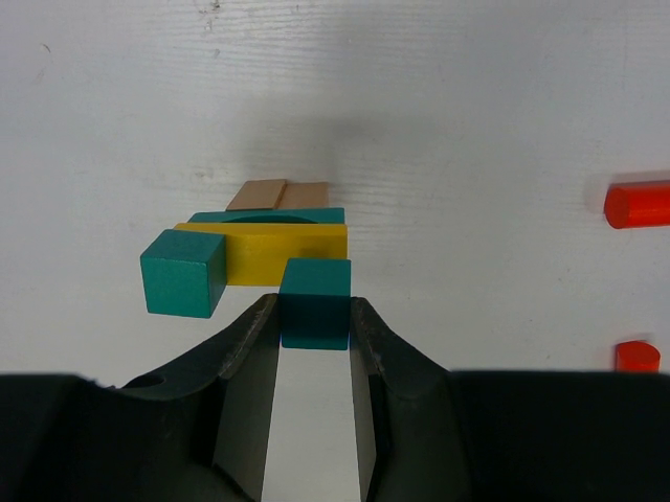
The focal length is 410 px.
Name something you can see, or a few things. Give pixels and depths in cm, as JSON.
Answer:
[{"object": "yellow bar", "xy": [267, 253], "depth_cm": 17.0}, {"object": "teal cube", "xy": [315, 301], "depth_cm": 14.0}]

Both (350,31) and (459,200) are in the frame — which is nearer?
(350,31)

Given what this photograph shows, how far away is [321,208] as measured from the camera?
19.7cm

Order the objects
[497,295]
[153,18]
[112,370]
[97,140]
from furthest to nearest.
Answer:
[112,370] → [497,295] → [97,140] → [153,18]

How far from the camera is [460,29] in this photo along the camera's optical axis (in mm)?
207

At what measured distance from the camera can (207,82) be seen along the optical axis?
222 millimetres

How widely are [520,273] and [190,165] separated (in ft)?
0.724

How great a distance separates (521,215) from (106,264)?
0.273m

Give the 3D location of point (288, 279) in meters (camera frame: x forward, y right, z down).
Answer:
(0.146, -0.015, 0.008)

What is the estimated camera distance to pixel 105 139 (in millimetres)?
237

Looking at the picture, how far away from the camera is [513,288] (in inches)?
10.79

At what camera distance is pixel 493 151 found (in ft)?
0.766

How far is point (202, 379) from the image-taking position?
0.074 m

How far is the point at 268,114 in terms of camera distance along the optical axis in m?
0.228

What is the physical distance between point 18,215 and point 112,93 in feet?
0.359

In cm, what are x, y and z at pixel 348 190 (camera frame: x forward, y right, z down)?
(24.7, 1.0, -4.0)

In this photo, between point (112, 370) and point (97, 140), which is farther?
point (112, 370)

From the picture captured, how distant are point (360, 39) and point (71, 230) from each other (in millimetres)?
215
